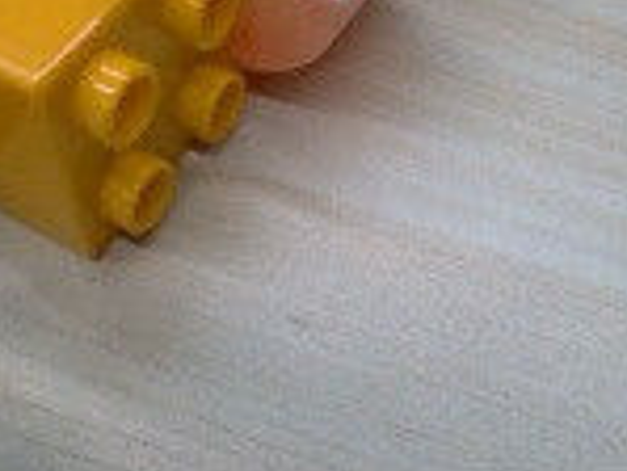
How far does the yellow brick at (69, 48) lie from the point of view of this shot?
~8.9 cm
